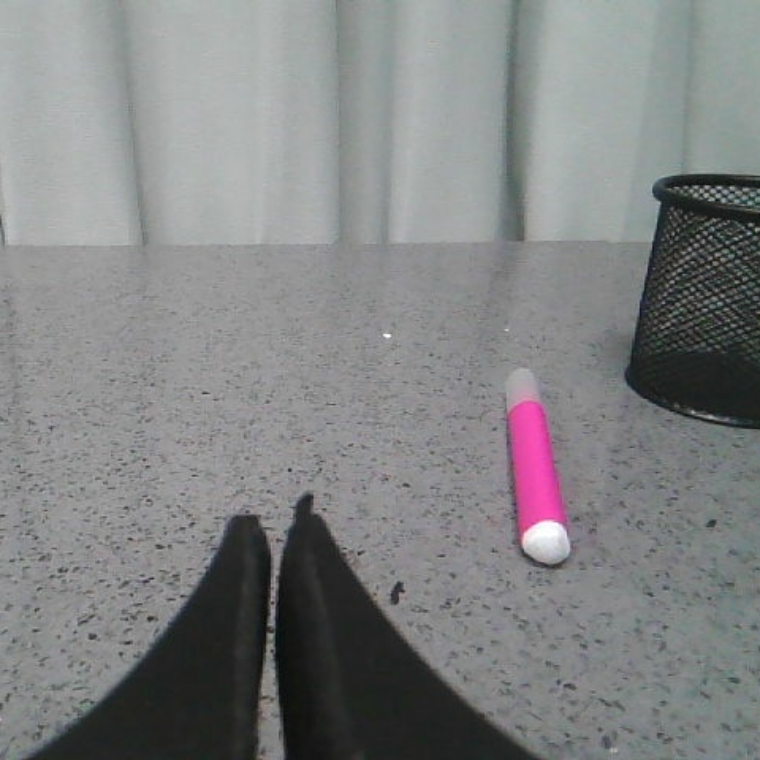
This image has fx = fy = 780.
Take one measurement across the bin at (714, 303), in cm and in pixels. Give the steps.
Physical size ≈ 12.2 cm
Edges: (703, 174), (703, 420)
Size in the image = 420 − 174 = 246 px
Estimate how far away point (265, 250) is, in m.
0.609
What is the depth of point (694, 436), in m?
0.338
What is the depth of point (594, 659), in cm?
22.0
